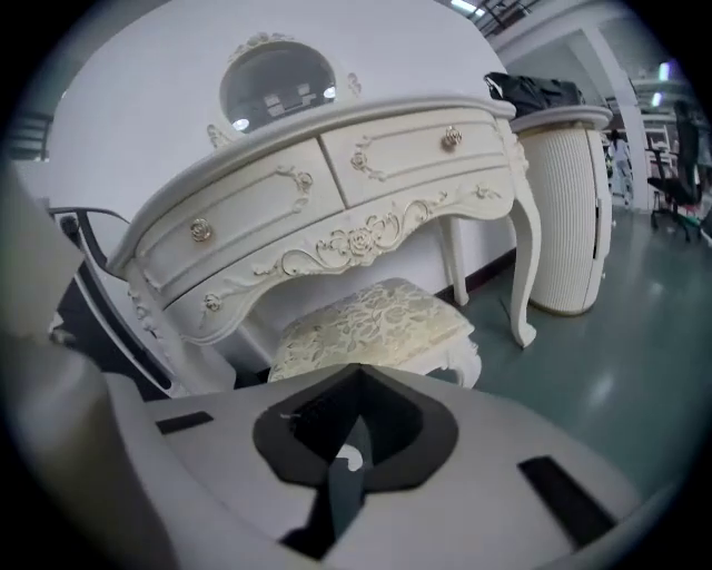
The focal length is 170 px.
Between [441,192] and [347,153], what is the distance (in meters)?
0.16

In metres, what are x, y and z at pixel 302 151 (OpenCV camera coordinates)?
(-0.082, -0.188, 0.195)

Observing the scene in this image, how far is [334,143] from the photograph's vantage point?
0.650ft

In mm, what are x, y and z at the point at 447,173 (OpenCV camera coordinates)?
(147, -187, 232)

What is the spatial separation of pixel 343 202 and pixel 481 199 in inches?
9.90

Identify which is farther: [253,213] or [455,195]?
[455,195]

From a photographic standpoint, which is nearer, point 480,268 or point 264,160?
point 264,160

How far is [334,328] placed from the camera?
1.026 ft

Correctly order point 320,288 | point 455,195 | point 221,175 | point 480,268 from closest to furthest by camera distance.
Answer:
point 221,175, point 455,195, point 320,288, point 480,268

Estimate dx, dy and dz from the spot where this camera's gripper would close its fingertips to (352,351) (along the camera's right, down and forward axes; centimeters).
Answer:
(-0.5, 4.9, 14.0)

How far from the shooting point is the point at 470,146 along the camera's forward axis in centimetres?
21.5

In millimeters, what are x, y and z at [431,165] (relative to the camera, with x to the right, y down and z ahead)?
(115, -193, 226)

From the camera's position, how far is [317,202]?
0.22 m

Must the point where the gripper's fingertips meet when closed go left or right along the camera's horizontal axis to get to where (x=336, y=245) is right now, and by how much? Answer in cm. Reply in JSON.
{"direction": "left", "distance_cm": 2.8}

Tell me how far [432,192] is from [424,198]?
19 mm

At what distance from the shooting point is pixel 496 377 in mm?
439

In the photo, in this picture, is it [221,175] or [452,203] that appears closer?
[221,175]

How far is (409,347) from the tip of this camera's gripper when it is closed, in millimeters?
144

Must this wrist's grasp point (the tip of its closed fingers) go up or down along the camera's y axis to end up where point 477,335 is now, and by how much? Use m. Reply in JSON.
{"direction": "down", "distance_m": 0.166}

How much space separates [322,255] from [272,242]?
76mm

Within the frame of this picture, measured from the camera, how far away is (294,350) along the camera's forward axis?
297 mm

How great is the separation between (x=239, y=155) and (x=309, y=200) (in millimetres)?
121

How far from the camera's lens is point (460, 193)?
0.806 feet

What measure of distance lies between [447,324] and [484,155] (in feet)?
1.04

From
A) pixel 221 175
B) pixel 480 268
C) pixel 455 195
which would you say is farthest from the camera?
pixel 480 268

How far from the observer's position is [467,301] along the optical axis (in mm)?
818

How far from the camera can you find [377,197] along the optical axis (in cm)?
23.7
